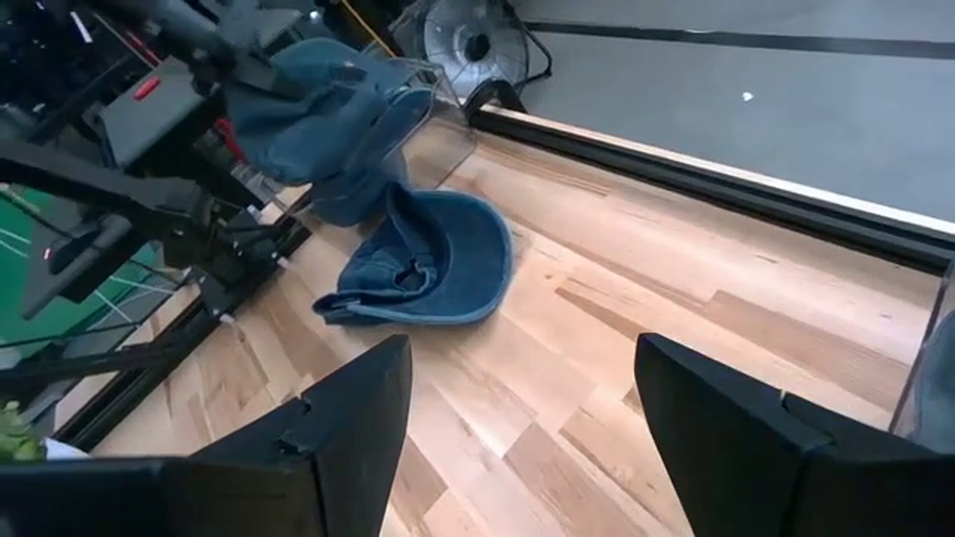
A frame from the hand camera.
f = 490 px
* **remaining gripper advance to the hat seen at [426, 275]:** 37.7 cm
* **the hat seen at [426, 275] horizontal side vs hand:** left
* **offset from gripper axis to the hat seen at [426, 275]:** left: 7.6 cm / down: 12.6 cm
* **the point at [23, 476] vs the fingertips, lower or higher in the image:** lower
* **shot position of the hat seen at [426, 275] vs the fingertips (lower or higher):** higher
